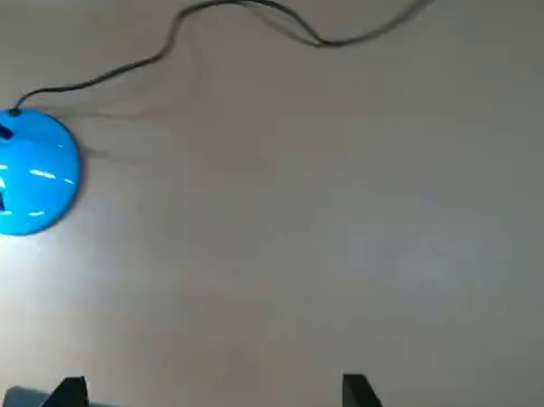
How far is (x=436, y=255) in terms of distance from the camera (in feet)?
1.54

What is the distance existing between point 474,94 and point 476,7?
0.330 ft

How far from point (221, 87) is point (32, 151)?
217 mm

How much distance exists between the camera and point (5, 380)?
43.5cm

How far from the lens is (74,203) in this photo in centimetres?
46.4

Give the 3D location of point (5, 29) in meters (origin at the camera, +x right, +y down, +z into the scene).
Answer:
(-0.310, -0.203, 0.489)

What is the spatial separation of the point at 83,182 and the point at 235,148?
0.567ft

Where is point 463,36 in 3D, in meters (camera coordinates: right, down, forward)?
(0.211, -0.185, 0.503)

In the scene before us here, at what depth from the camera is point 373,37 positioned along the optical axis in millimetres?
500

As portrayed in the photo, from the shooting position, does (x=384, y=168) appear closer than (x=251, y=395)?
No

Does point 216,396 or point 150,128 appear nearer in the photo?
point 216,396

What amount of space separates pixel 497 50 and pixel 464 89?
0.192 feet

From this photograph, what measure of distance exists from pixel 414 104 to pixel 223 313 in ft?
1.01

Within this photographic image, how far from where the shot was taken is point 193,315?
0.45 m

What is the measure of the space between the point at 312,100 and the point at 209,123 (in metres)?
0.12

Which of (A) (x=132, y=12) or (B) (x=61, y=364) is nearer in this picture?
(B) (x=61, y=364)

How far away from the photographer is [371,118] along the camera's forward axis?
48.7cm

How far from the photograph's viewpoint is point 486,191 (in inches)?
18.89

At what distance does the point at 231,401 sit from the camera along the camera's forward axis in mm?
441

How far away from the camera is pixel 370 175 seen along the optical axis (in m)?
0.48

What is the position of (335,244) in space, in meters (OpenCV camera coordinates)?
(0.067, 0.045, 0.467)
